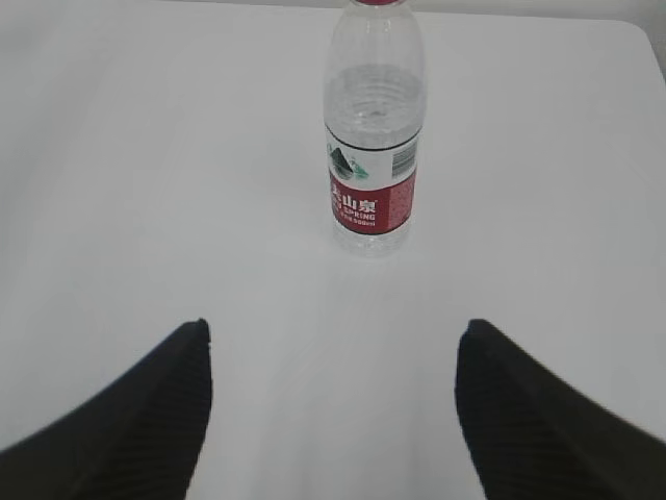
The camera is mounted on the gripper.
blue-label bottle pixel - not in view
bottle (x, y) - (374, 129)
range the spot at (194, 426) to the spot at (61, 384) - 0.306 meters
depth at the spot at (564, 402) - 0.082 meters
